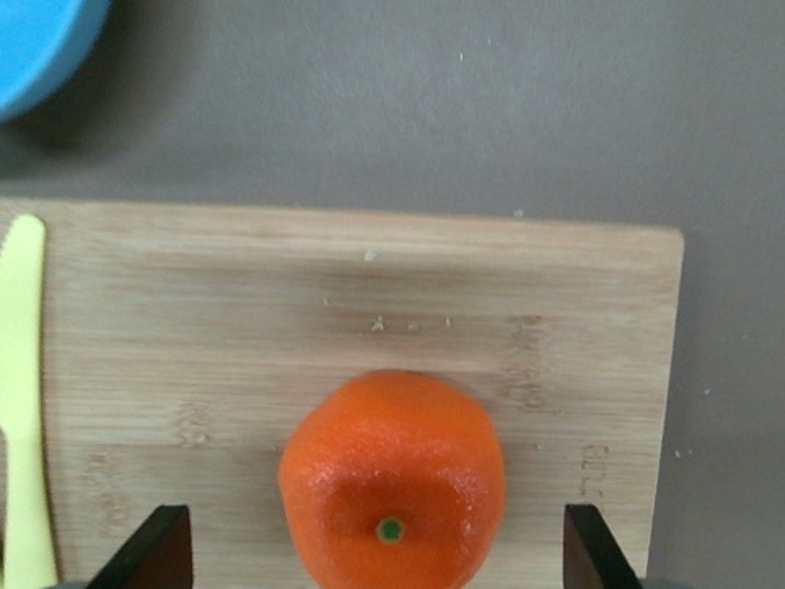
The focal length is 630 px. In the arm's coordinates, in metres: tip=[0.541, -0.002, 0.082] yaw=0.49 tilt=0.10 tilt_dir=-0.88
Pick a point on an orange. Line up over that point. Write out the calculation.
Orange: at (393, 464)
Where the gripper would land: (381, 483)
Offset right in the image ≈ 0.003 m
Offset up in the image ≈ 0.005 m
Image right, in the arm's axes = (cos(yaw), sin(yaw)) = (cos(0.49), sin(0.49)) = (0.882, 0.471)
Image up, in the arm's axes = (-sin(yaw), cos(yaw)) = (-0.471, 0.882)
Move = offset right × image right + offset up × image up = 0.003 × (0.882, 0.471) + 0.005 × (-0.471, 0.882) = (0.000, 0.006) m
Goal = tip + move = (0.541, -0.002) + (0.000, 0.006) = (0.541, 0.004) m
Length of the move = √(0.000² + 0.006²) = 0.006 m
Already lined up (within 0.02 m)? 0.006 < 0.02, so yes
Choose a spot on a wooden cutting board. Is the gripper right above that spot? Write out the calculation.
Wooden cutting board: at (206, 322)
Where the gripper would land: (381, 483)
Offset right in the image ≈ -0.065 m
Offset up in the image ≈ 0.036 m
Image right, in the arm's axes = (cos(yaw), sin(yaw)) = (cos(0.49), sin(0.49)) = (0.882, 0.471)
Image up, in the arm's axes = (-sin(yaw), cos(yaw)) = (-0.471, 0.882)
Move = offset right × image right + offset up × image up = -0.065 × (0.882, 0.471) + 0.036 × (-0.471, 0.882) = (-0.074, 0.001) m
Goal = tip + move = (0.541, -0.002) + (-0.074, 0.001) = (0.467, -0.001) m
Length of the move = √((-0.074)² + 0.001²) = 0.074 m
Lined up (within 0.02 m)? 0.074 ≥ 0.02, so no
